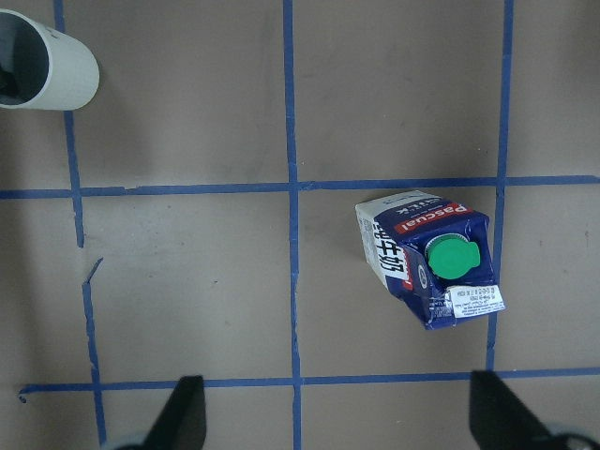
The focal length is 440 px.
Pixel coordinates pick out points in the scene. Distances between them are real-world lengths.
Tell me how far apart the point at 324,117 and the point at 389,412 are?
0.371 metres

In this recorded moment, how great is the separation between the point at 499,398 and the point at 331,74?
410 millimetres

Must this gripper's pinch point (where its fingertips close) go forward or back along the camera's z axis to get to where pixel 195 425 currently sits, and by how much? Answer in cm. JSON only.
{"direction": "back", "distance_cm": 2.7}

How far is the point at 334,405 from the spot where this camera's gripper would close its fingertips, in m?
0.420

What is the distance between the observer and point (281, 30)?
0.465 metres

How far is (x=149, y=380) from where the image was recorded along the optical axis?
0.535m

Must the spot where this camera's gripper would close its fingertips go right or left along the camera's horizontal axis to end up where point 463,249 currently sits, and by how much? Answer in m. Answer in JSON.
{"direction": "right", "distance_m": 0.104}

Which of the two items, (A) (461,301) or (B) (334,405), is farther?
(B) (334,405)

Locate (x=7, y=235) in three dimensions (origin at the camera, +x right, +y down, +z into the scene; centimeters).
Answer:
(-33.8, 1.2, 50.0)

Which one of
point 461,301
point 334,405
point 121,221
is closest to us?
point 461,301

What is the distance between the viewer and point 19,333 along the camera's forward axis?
521mm

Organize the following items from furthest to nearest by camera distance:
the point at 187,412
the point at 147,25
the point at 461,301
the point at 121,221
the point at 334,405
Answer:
the point at 334,405, the point at 121,221, the point at 147,25, the point at 461,301, the point at 187,412

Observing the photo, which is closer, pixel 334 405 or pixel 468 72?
pixel 468 72

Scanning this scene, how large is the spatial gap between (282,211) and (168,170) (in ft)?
0.447

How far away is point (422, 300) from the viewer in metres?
0.332

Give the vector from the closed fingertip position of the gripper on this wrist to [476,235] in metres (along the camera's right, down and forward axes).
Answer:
(0.116, -0.050, 0.158)

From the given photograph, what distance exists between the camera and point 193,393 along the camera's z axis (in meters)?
0.132

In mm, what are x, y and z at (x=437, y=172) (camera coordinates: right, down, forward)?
(154, -60, 495)

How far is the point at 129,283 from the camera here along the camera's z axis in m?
0.512

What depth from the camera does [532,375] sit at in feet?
1.779

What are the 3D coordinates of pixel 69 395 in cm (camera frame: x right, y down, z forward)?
(-28.7, 21.0, 53.6)

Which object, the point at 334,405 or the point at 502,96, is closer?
the point at 502,96

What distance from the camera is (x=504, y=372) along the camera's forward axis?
54.1cm

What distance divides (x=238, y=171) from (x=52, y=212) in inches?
8.60

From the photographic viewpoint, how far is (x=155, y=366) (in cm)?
53.1

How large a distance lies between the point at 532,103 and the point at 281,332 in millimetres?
388

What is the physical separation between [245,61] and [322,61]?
8.3 cm
